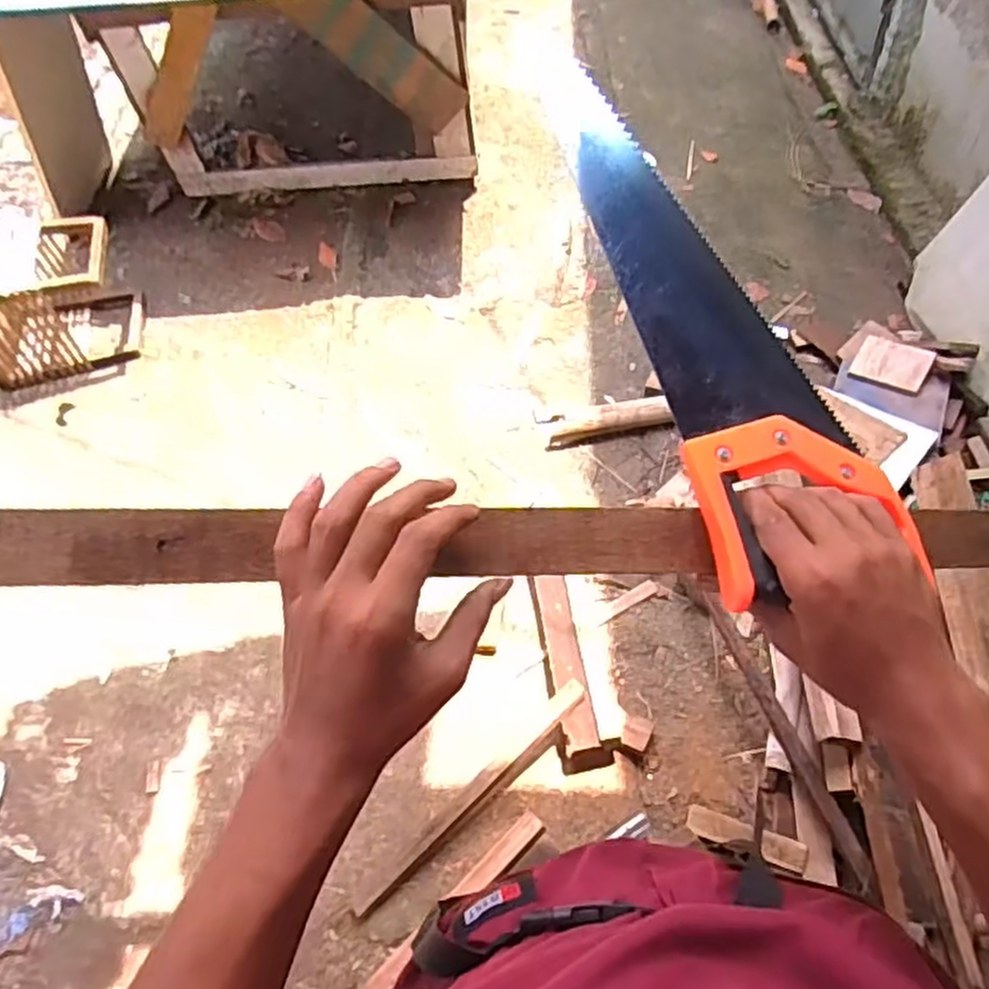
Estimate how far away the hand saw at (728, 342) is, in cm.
45.7
